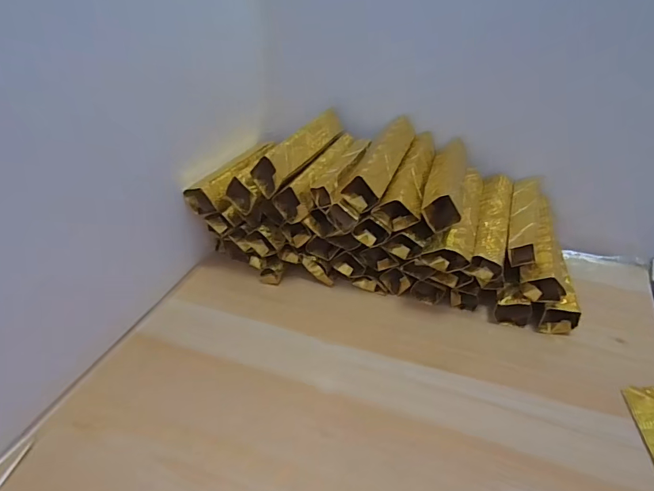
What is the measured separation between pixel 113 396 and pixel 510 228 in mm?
370

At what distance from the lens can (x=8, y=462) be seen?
0.309 m

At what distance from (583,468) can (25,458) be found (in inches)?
15.51

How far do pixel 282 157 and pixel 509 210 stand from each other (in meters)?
0.218

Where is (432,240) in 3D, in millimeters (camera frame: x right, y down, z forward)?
(93, -4, 362)

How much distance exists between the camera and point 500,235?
36.7 centimetres

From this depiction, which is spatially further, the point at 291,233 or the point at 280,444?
the point at 291,233

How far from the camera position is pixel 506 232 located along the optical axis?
1.232 feet

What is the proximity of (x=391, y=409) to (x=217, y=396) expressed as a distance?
0.138 metres

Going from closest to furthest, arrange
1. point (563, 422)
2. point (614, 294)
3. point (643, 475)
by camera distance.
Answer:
point (643, 475) < point (563, 422) < point (614, 294)

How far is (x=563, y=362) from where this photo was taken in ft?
1.115

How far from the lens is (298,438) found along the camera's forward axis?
0.301m

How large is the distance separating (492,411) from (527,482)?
5.4cm

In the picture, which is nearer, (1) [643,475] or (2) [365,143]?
(1) [643,475]

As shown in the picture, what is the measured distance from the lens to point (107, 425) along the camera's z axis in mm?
327

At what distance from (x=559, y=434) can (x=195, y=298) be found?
1.141ft

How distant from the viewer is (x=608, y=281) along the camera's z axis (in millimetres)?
407

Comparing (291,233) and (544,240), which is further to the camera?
(291,233)

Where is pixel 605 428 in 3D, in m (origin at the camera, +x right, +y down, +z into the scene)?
(0.206, 0.135, 0.284)

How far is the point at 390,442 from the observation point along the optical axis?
28.9 cm

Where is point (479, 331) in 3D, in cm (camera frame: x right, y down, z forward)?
(14.0, 7.9, 36.9)

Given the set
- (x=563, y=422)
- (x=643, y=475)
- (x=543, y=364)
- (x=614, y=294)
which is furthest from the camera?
(x=614, y=294)

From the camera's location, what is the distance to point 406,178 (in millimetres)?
382
